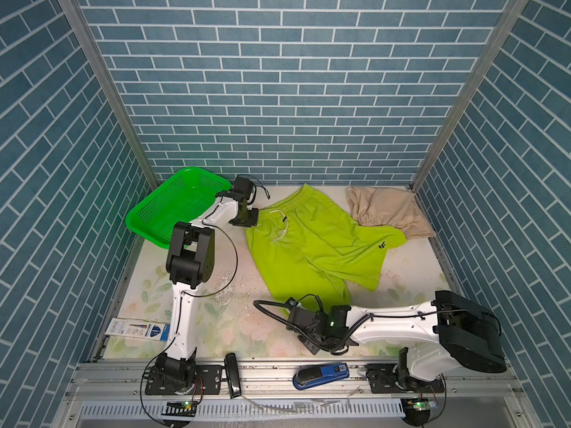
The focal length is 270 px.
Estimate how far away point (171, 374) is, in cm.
66.8
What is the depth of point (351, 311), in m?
0.582
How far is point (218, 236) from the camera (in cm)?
107.3
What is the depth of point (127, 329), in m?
0.832
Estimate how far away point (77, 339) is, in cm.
77.8
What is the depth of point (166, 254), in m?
1.025
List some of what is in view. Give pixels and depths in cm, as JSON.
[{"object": "black remote-like device", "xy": [230, 363], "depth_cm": 74.6}]
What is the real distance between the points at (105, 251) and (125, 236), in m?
0.126
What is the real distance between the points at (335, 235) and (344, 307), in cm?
49.7
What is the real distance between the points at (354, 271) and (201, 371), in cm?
58.0
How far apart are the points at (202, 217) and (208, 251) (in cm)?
10.1
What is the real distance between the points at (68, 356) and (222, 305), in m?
0.430
